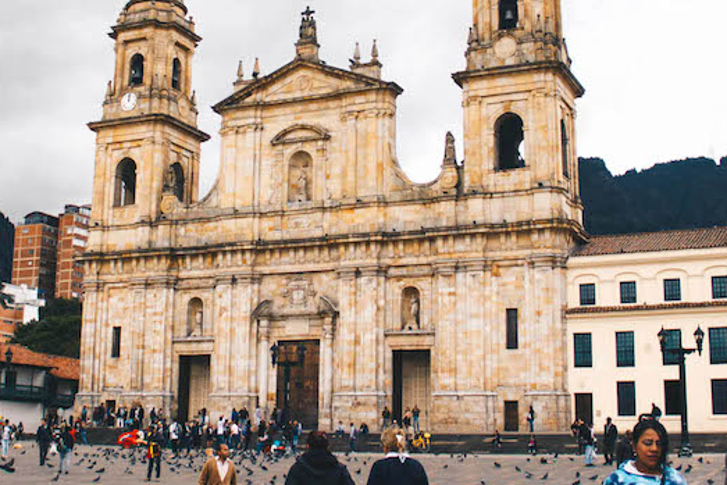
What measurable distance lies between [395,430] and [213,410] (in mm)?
41974

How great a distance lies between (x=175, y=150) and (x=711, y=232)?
26.4 m

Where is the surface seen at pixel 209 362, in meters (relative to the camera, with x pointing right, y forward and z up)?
(-7.38, 51.38, -5.71)

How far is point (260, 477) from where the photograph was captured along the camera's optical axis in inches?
1123

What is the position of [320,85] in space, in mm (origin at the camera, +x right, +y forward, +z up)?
(-2019, 50161, 7333)

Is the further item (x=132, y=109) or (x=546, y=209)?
(x=132, y=109)

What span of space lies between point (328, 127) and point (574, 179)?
11.3 metres

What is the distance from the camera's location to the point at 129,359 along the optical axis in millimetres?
51562

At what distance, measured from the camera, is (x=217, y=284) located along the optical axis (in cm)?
5054

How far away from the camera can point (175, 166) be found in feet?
183

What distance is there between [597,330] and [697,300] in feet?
13.1

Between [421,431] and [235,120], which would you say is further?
[235,120]

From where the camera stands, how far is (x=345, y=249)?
48320mm

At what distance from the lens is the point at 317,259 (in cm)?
4901

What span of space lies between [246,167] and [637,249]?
1824 cm

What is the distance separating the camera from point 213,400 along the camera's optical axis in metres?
49.4

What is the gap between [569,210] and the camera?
46.9m

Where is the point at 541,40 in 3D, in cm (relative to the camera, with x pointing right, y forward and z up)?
(760, 4683, 866)

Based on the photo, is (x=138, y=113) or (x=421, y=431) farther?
(x=138, y=113)

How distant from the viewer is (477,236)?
46.3m

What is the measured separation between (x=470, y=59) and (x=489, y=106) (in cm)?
248
